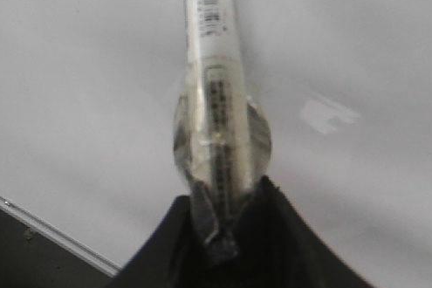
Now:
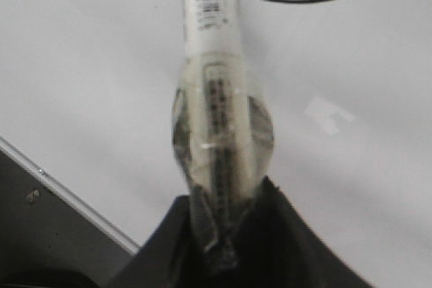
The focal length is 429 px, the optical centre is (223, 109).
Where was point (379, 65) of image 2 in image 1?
[303, 36]
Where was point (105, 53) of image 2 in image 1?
[38, 68]
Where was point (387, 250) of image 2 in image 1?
[354, 238]
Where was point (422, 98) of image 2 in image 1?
[354, 65]
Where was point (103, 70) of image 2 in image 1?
[41, 86]
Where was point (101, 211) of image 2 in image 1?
[73, 237]
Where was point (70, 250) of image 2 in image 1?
[72, 284]
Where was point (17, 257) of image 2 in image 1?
out of view
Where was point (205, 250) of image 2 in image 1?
on the gripper
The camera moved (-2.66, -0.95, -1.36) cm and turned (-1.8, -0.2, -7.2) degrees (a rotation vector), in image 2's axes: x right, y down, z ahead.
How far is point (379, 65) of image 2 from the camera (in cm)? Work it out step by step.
Match in image 1: (303, 36)
Lens distortion: small
With the camera's turn undone = (303, 36) rotated by (1.8, 0.2, 7.2) degrees = (314, 33)
Parallax in x = 314 - 379 = -65 px
Pixels from centre = 314 - 223 = 91 px
Depth = (focal length * move right - pixels from centre * move ahead) / parallax = (429 * (-2.66) - 91 * (-1.36)) / (-65) = (-1141.14 - (-123.76)) / (-65) = -1017.38 / (-65) = 15.7 cm
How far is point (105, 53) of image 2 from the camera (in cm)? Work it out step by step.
Match in image 1: (38, 68)
Lens distortion: small
With the camera's turn undone = (38, 68) rotated by (1.8, 0.2, 7.2) degrees = (46, 32)
Parallax in x = 46 - 105 = -59 px
Pixels from centre = 46 - 223 = -177 px
Depth = (focal length * move right - pixels from centre * move ahead) / parallax = (429 * (-2.66) - (-177) * (-1.36)) / (-59) = (-1141.14 - 240.72) / (-59) = -1381.86 / (-59) = 23.4 cm
